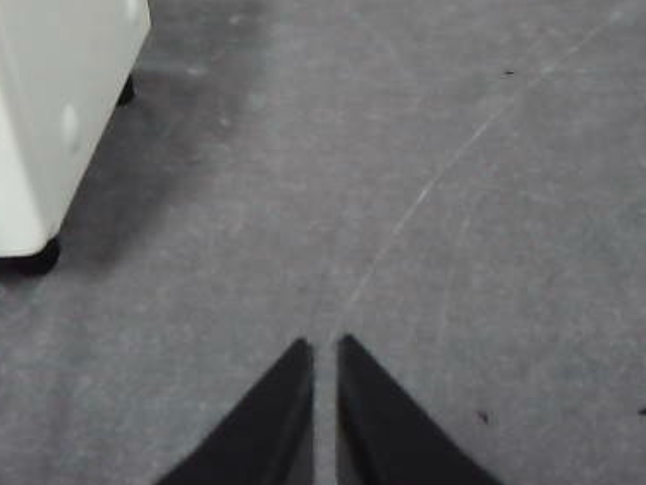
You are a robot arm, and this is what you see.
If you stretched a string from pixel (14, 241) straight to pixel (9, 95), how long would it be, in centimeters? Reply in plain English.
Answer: The actual distance between pixel (14, 241) and pixel (9, 95) is close to 5.8 cm.
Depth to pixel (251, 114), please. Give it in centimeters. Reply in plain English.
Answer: The distance between the lens and pixel (251, 114) is 40.7 cm.
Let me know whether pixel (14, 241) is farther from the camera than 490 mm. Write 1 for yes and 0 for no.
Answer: 0
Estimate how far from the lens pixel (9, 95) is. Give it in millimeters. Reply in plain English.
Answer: From the lens, pixel (9, 95) is about 243 mm away.
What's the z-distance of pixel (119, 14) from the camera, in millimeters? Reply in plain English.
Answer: From where the picture was taken, pixel (119, 14) is about 356 mm away.
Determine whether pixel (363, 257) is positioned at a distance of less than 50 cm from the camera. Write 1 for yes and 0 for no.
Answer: 1
